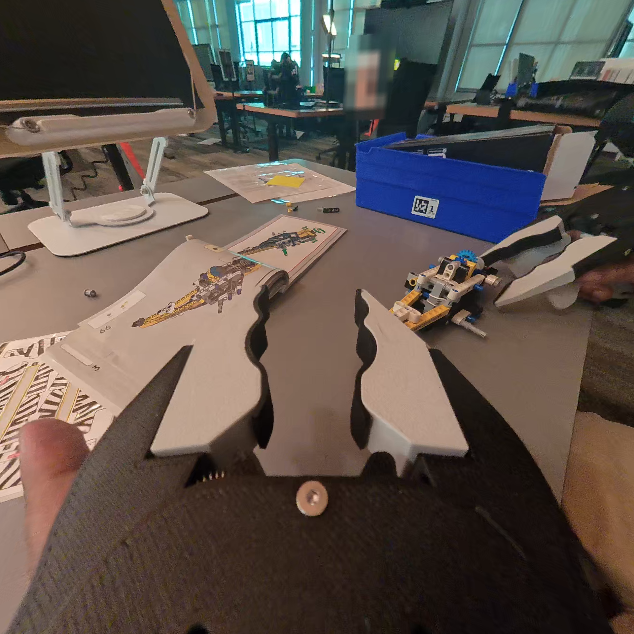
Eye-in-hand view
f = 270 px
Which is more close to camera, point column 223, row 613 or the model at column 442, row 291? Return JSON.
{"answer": "point column 223, row 613"}
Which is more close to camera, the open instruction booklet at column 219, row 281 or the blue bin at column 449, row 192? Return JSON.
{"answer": "open instruction booklet"}
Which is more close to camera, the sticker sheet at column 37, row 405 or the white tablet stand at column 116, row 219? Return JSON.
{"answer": "sticker sheet"}
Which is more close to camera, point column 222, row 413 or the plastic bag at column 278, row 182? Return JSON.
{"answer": "point column 222, row 413"}
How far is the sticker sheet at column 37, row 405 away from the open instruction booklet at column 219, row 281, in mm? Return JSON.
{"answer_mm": 165}
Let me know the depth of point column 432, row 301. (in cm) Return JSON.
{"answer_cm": 24.3}
